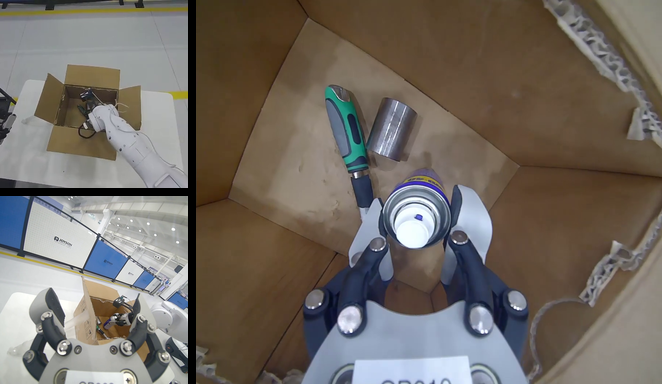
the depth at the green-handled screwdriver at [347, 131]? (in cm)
That's 18.0 cm.
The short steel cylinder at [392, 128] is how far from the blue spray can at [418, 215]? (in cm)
About 11.8 cm apart.
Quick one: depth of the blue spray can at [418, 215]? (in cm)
Roughly 9.7 cm.
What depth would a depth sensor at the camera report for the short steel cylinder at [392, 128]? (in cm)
Looks like 18.1 cm.
